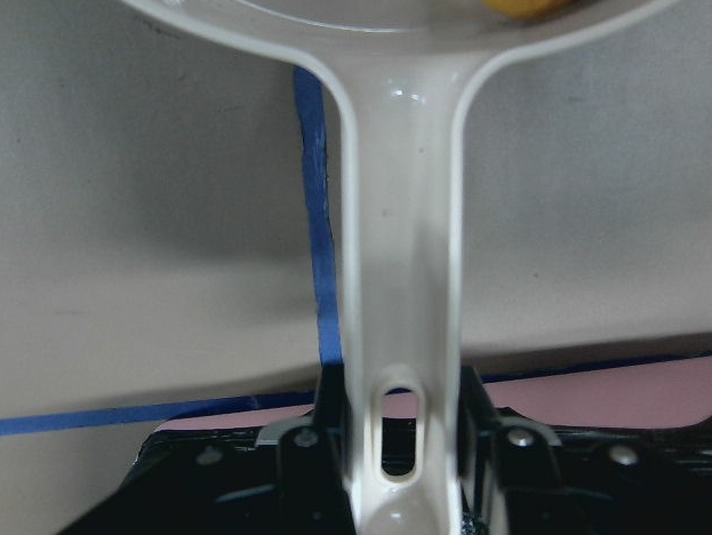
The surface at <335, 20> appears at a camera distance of 0.17m.
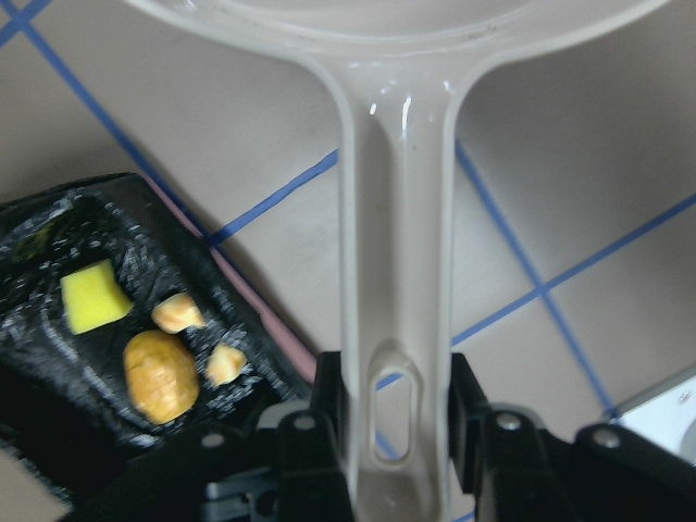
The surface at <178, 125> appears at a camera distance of 0.45m.
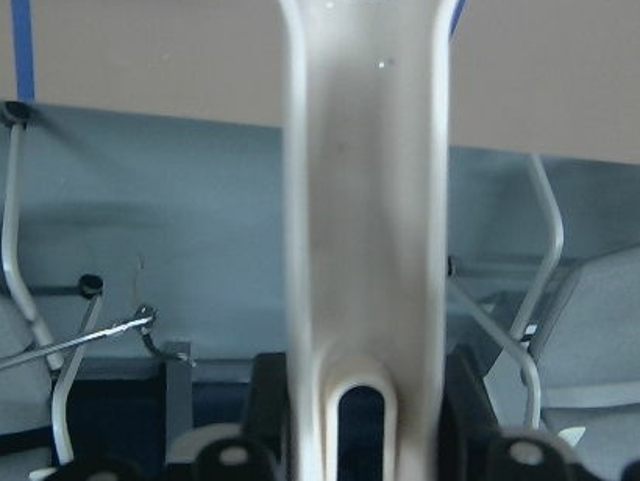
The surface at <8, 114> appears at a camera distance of 1.32m.
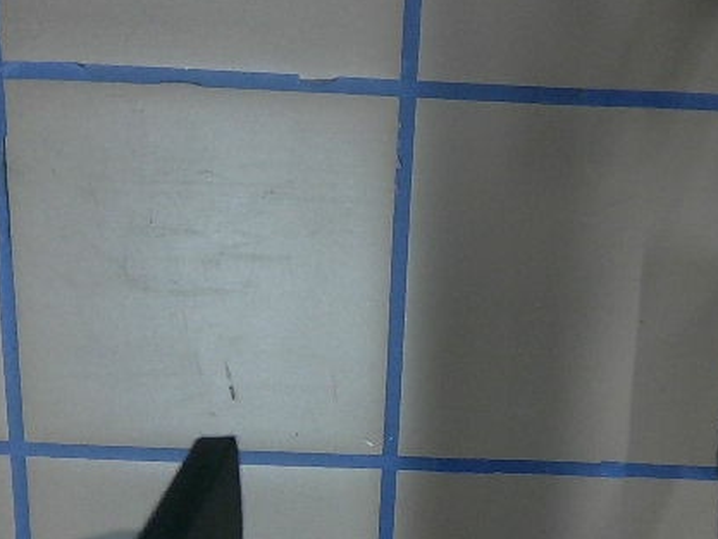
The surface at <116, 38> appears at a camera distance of 0.47m.
